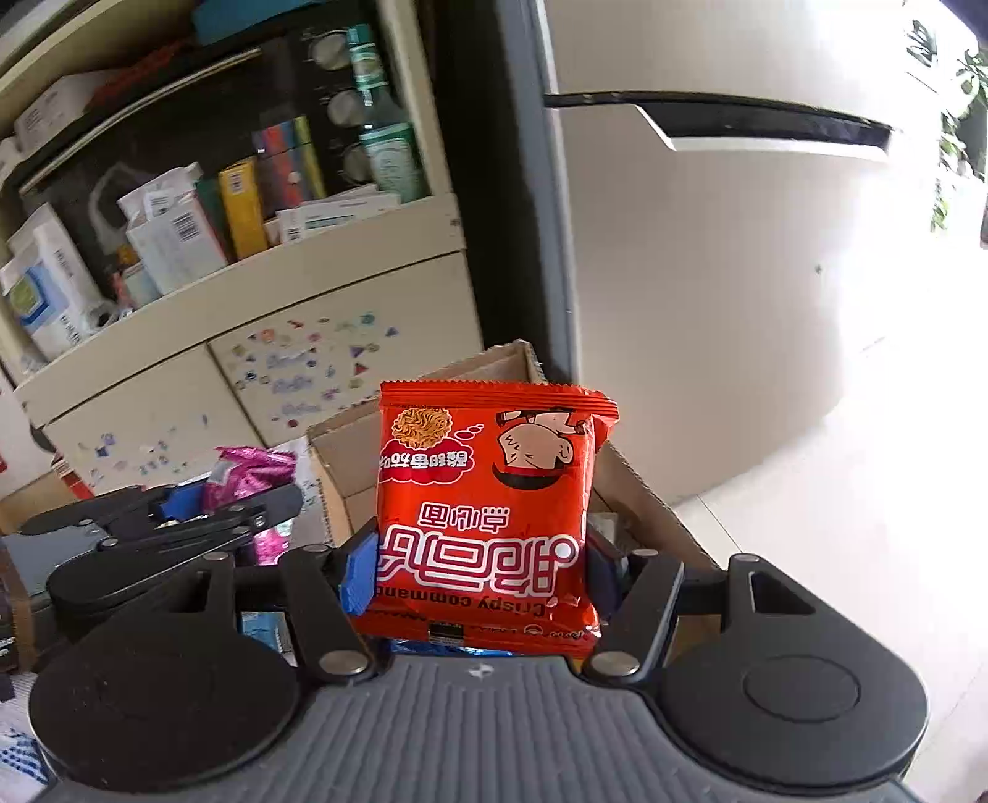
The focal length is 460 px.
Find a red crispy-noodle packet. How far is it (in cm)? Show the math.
Location: (488, 513)
Endpoints: (377, 501), (587, 524)
Span in pixels = √((587 - 377)² + (524 - 501)²) = 211 px
Physical span ≈ 6.0 cm
Depth = focal length × physical span / span in pixels = 460 × 6.0 / 211 = 13.1 cm
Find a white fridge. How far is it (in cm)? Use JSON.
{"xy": [711, 248], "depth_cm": 36.8}
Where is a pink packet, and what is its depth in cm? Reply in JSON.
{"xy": [254, 476], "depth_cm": 20.1}
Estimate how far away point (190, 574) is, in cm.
7.4
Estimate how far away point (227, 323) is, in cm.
37.9
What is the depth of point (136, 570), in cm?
11.7
